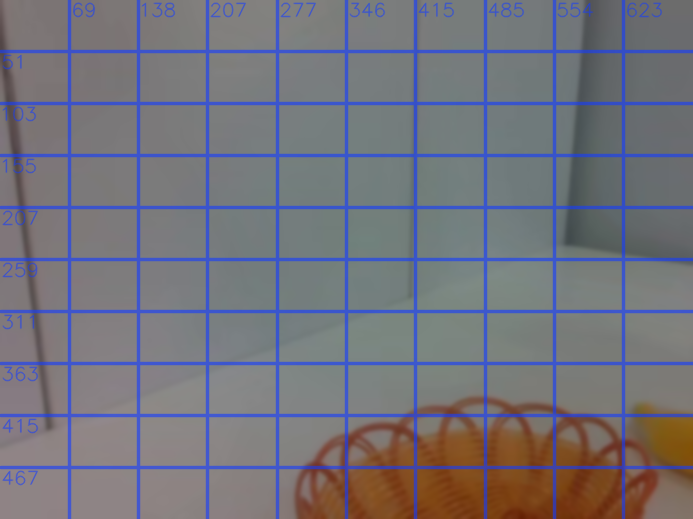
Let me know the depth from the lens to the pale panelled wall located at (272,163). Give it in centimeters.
52
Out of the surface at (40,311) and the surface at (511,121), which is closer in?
surface at (40,311)
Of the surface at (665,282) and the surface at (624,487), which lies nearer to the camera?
surface at (624,487)
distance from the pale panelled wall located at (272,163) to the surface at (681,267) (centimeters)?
58
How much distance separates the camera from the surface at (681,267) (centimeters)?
84
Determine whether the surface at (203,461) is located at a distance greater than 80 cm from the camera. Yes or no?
No.
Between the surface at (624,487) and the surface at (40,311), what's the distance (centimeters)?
34
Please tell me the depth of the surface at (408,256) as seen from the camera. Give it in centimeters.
69
